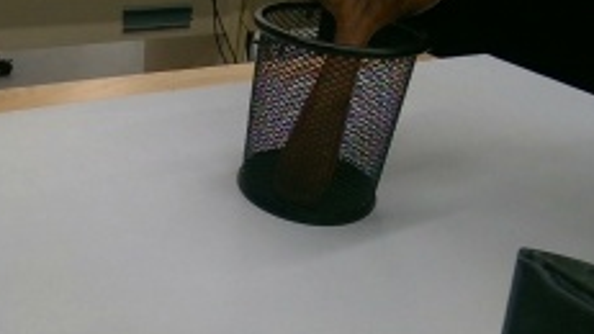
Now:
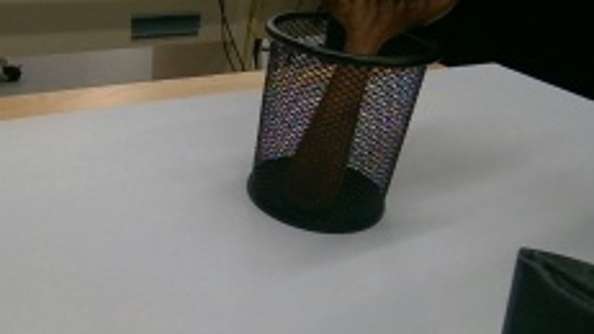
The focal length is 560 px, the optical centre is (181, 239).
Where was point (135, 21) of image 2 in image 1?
[126, 14]
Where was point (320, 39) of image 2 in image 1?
[313, 33]
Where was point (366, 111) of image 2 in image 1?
[356, 103]
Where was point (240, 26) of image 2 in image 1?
[232, 19]
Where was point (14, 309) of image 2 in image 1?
[0, 305]
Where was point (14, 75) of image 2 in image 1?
[5, 70]
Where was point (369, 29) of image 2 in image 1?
[359, 19]
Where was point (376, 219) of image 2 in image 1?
[367, 211]
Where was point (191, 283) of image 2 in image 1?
[181, 278]
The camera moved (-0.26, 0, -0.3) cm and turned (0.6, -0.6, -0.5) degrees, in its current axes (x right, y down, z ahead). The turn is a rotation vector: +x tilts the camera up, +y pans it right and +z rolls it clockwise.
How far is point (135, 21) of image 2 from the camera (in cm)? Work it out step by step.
Match in image 1: (126, 14)
Lens distortion: small
Corrected for the turn = (126, 14) rotated by (-0.6, 0.6, 0.5) degrees = (134, 21)
Shift in x = 134 - 135 = -1 px, too small to triangulate
Estimated depth ≈ 150.0 cm
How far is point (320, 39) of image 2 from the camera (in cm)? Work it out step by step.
Match in image 1: (313, 33)
Lens distortion: small
Corrected for the turn = (313, 33) rotated by (-0.6, 0.6, 0.5) degrees = (320, 40)
Shift in y = 40 - 39 = 1 px, too small to triangulate
Estimated depth ≈ 31.9 cm
